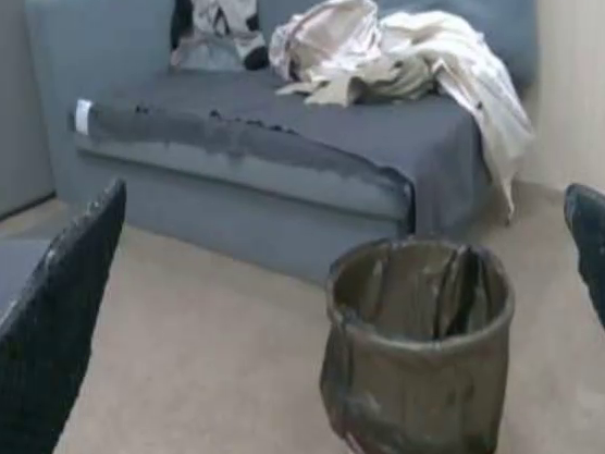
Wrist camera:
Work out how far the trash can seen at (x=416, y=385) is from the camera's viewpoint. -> about 647 mm
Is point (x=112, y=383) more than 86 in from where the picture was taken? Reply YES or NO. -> NO
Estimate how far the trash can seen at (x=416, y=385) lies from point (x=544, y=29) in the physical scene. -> about 1267 mm
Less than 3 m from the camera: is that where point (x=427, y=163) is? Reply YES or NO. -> YES
